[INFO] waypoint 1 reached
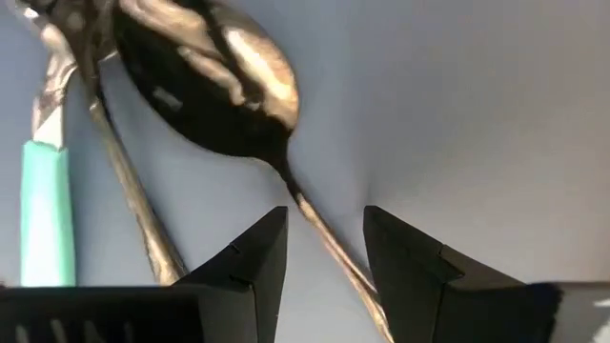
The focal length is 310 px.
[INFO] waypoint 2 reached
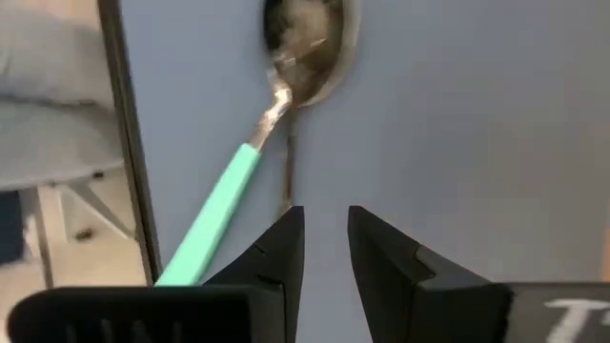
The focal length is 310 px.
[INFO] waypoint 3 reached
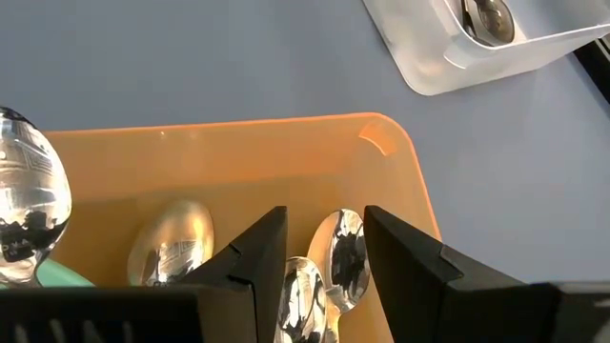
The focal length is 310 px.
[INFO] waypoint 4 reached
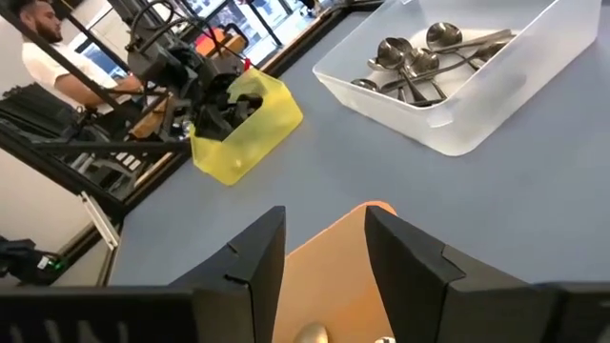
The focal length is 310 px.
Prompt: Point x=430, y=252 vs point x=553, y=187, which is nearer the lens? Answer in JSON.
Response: {"answer": "point x=430, y=252"}

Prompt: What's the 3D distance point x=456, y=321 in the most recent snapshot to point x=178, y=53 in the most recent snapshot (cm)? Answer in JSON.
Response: {"answer_cm": 58}

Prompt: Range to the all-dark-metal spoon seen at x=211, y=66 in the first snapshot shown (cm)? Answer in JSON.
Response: {"answer_cm": 9}

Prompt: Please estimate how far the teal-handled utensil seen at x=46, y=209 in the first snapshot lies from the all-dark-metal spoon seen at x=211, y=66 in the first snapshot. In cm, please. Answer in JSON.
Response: {"answer_cm": 8}

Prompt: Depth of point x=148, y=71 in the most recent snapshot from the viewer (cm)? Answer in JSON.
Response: {"answer_cm": 47}

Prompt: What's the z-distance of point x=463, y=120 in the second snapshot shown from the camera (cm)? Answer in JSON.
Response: {"answer_cm": 13}

